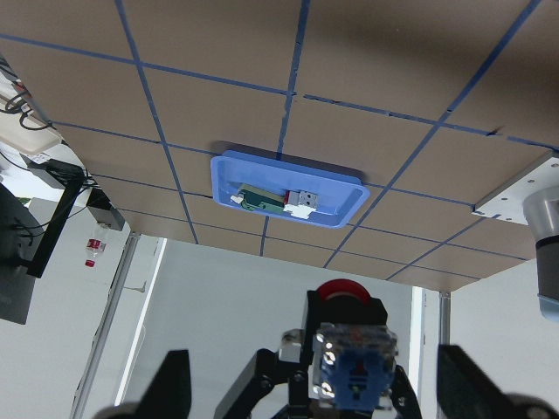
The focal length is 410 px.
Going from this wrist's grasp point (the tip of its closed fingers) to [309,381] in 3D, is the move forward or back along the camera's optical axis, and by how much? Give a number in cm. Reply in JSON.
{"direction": "forward", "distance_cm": 8.3}

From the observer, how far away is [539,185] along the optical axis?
732 millimetres

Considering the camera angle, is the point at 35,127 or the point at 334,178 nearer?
the point at 334,178

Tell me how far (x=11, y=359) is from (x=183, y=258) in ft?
3.814

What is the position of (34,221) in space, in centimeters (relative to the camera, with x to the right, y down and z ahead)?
(-78.2, 3.7, 128.5)

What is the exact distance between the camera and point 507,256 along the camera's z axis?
1.103 meters

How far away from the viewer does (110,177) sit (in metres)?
1.063

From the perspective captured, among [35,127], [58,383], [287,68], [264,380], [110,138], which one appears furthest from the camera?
[58,383]

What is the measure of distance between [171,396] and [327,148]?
0.670m

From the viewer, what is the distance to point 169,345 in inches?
96.03

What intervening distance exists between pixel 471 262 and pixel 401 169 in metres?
0.573

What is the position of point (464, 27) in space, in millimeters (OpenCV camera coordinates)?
(213, -212, 471)

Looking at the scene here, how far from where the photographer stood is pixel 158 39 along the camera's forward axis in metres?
0.573

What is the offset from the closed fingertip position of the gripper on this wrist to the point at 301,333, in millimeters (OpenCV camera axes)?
(1, 19, 91)

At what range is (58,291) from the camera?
2537 mm

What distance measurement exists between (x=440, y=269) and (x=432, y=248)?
0.659 ft

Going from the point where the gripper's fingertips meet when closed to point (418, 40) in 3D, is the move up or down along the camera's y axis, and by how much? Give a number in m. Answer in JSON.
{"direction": "up", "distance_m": 0.266}

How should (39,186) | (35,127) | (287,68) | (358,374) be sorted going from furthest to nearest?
(39,186)
(35,127)
(287,68)
(358,374)

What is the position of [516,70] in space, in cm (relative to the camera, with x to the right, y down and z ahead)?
(30.0, -17.8, 51.6)

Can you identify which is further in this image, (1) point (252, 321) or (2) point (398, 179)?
(1) point (252, 321)

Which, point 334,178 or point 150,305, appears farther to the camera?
point 150,305

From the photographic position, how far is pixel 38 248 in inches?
47.36

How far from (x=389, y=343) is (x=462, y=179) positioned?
65.6 centimetres

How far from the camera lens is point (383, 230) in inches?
42.57

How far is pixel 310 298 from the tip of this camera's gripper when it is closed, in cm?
8.3

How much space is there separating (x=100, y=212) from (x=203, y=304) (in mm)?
1251

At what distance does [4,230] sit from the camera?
1.117m
